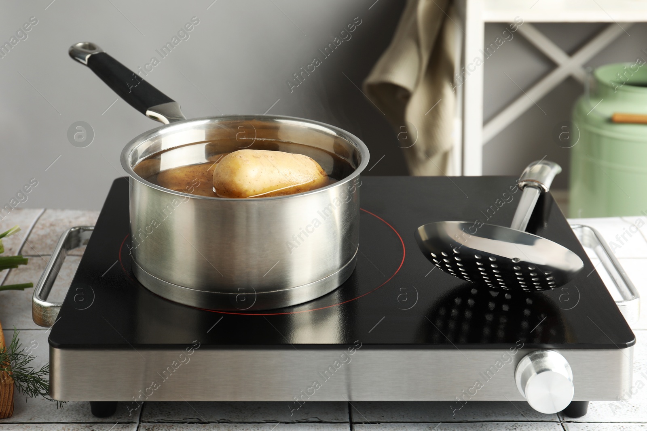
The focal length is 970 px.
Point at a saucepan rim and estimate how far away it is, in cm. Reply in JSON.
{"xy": [266, 118], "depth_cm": 73.8}
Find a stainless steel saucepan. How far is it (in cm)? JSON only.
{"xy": [232, 228], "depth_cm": 61.7}
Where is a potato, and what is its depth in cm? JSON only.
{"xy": [267, 174], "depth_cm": 66.7}
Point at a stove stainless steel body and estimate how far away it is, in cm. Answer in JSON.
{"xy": [347, 322], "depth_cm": 64.2}
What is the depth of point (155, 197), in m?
0.624
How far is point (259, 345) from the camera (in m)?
0.616
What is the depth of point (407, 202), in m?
0.808
